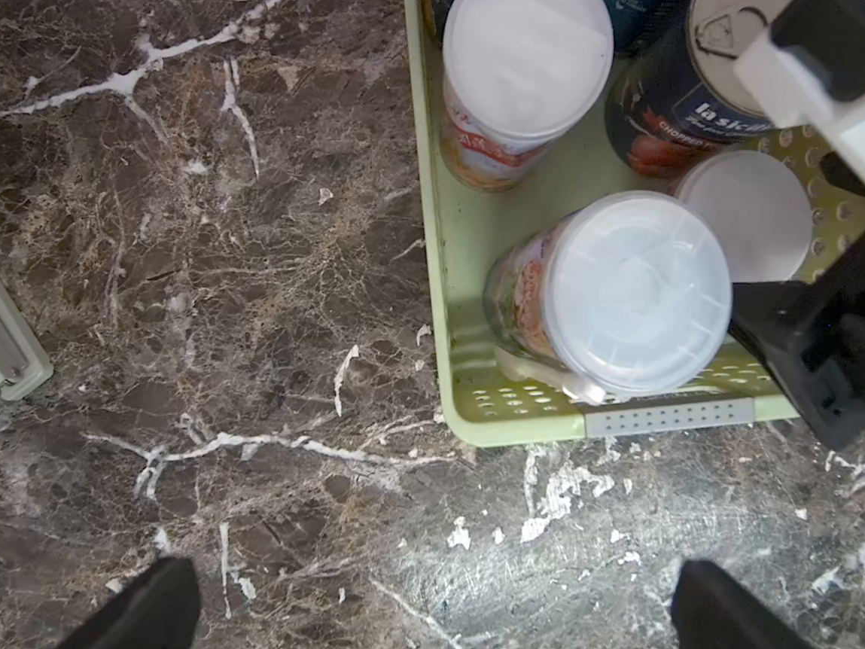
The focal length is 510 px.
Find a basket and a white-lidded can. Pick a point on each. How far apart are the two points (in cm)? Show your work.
Basket: at (497, 411), depth ≈ 25.1 cm
White-lidded can: at (528, 28), depth ≈ 19.6 cm
Offset in the image plane ≈ 15.0 cm
Depth offset = 25.1 - 19.6 = 5.5 cm
Distance = √(offset in the image plane² + depth offset²) = √(15.0² + 5.5²) = 16.0 cm
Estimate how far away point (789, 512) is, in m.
0.32
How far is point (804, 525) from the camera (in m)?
0.32
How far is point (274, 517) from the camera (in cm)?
31.5
